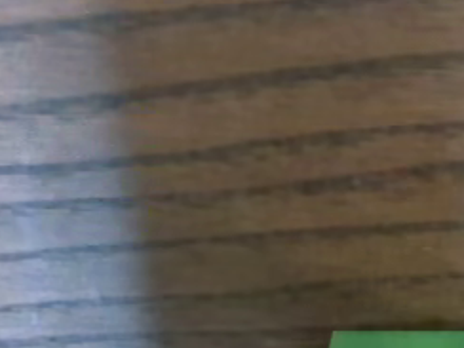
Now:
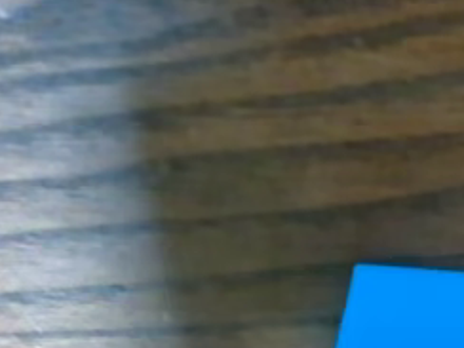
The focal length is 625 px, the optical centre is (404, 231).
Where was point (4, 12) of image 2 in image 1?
out of view
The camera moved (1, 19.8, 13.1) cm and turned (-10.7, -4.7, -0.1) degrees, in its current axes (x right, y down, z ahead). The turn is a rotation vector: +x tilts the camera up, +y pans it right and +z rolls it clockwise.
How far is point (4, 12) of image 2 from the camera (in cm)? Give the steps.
Match in image 1: out of view, so can't triangulate
Depth: about 8.0 cm
